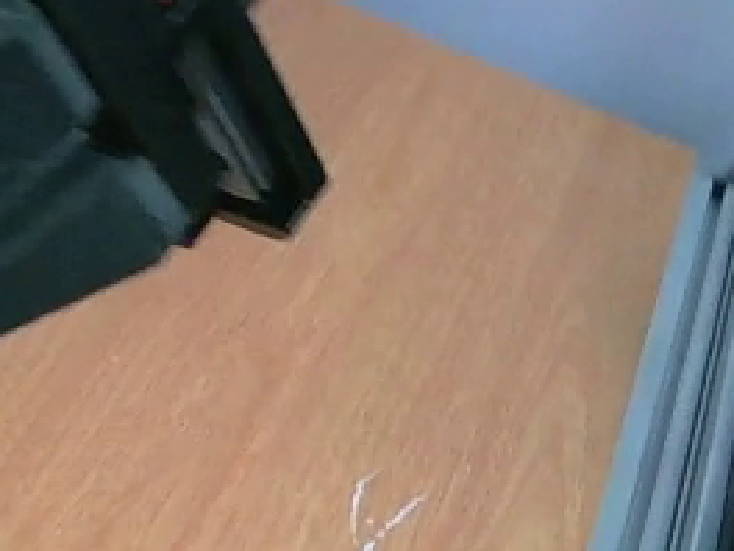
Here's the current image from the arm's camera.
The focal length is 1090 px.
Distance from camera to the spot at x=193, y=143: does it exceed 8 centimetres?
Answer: Yep
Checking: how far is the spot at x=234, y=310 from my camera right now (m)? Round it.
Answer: Approximately 0.47 metres
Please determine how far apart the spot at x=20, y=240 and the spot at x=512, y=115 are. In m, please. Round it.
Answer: Approximately 0.54 metres
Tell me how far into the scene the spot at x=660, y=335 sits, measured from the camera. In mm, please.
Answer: Approximately 543 millimetres
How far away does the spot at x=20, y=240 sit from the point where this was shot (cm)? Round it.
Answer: Approximately 15 centimetres
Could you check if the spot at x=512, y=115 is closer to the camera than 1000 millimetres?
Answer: Yep
